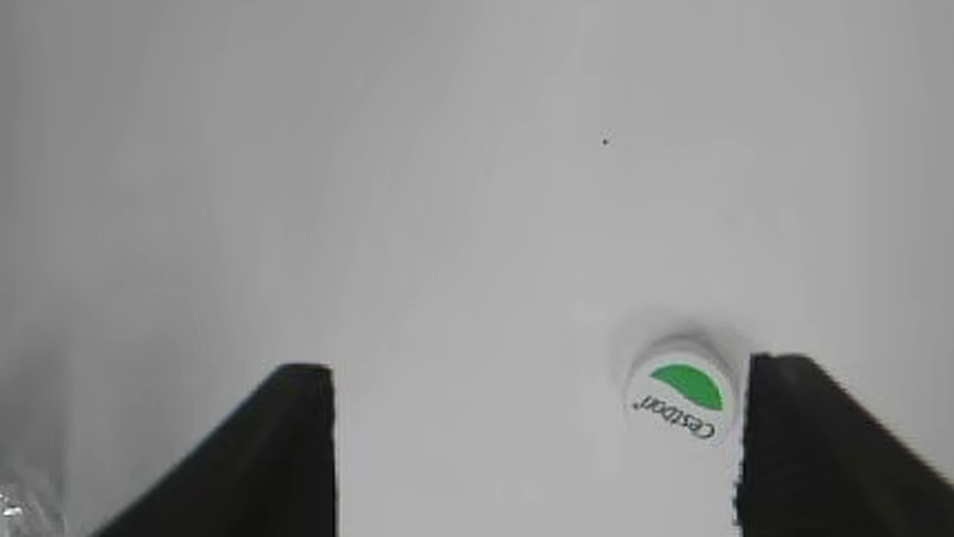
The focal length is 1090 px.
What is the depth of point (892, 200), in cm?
29.6
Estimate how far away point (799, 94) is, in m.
0.296
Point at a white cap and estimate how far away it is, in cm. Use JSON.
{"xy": [682, 391], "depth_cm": 30.5}
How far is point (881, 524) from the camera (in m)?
0.084
